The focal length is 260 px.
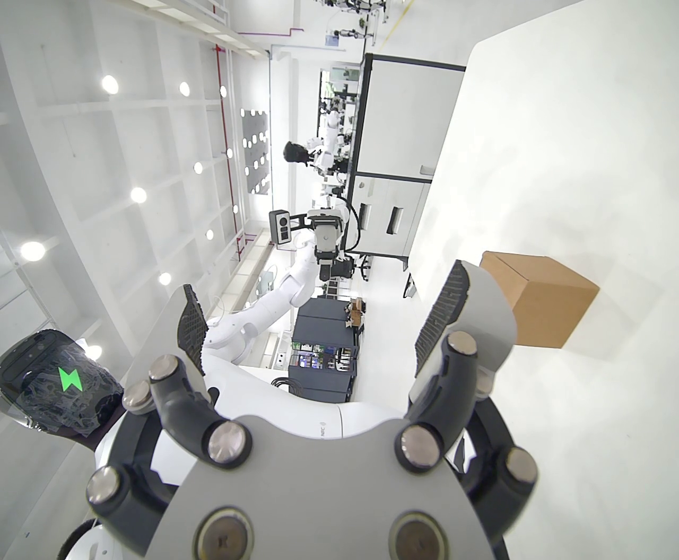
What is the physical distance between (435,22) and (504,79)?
3082mm

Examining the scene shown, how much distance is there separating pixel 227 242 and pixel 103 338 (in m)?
3.22

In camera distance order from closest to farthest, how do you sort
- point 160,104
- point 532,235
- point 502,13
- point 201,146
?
point 532,235 < point 502,13 < point 160,104 < point 201,146

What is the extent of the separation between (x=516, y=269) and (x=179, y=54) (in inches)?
223.78

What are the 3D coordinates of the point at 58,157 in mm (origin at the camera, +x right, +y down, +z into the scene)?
(-2911, -1222, 2573)

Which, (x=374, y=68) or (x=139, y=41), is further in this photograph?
(x=139, y=41)

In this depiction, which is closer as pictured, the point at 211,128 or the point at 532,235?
the point at 532,235

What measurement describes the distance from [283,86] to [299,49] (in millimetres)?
792

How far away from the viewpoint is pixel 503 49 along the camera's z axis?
41.4 centimetres

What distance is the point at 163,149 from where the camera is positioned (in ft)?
12.99

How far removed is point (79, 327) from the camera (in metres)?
3.18

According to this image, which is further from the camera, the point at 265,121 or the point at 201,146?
the point at 265,121

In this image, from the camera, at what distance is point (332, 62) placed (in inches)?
203.09

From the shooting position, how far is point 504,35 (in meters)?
0.41

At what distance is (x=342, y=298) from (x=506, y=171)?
16.703 feet

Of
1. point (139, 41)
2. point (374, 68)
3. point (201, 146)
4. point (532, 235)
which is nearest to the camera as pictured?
point (532, 235)

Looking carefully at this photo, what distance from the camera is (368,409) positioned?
21.87 inches

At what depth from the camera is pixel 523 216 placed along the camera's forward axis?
0.35m

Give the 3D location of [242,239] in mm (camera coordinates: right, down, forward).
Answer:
(-2149, -753, 6427)

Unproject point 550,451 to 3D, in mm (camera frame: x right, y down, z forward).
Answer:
(248, 201, 253)

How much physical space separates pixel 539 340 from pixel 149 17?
5161 millimetres

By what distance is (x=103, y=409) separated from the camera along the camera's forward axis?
0.47 metres

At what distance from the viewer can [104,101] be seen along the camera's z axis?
9.622ft
